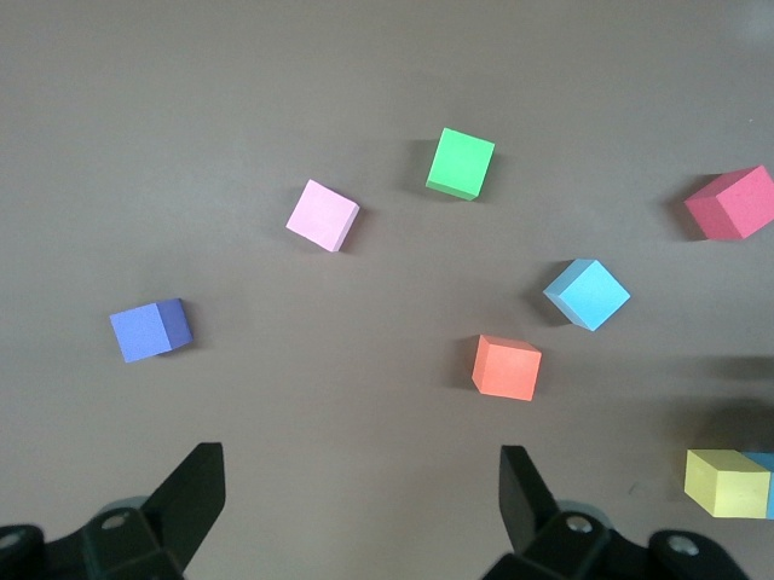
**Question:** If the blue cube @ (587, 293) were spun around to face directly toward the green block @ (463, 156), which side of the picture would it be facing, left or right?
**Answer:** left

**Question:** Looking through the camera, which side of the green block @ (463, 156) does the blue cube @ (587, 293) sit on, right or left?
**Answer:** right

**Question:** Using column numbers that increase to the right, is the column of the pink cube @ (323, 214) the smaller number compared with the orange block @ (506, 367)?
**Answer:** yes

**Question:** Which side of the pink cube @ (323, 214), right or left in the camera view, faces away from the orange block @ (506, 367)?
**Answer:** left

